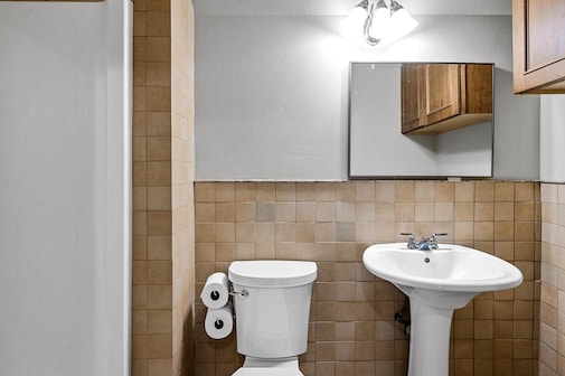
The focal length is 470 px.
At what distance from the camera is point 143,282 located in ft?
5.38

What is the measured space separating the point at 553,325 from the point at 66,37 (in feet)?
7.23

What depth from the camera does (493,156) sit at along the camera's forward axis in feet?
6.95

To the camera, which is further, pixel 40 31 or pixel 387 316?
pixel 387 316

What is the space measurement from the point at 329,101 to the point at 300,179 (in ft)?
1.23

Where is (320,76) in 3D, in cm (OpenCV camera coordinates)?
(17, -50, 209)

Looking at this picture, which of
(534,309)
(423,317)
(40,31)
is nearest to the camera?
(40,31)

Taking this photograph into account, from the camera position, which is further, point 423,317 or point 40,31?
point 423,317

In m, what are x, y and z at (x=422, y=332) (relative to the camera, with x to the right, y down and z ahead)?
(0.53, 0.55, 1.81)

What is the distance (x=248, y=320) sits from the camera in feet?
6.10

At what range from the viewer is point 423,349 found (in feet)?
5.95

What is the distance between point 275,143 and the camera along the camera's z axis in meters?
2.11

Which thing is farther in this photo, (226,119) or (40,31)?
(226,119)

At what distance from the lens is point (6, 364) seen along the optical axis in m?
1.53

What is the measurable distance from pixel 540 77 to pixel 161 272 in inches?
56.7

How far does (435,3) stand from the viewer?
6.82ft

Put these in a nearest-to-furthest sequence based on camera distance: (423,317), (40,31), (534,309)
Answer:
1. (40,31)
2. (423,317)
3. (534,309)

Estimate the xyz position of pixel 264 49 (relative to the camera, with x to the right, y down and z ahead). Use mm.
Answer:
(-81, -621, 2089)

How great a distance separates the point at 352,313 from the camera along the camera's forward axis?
2115mm

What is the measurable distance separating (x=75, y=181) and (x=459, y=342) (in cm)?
175

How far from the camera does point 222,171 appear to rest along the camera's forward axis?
210 cm

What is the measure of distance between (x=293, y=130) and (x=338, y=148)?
218 millimetres

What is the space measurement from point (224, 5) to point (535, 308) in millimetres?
1945
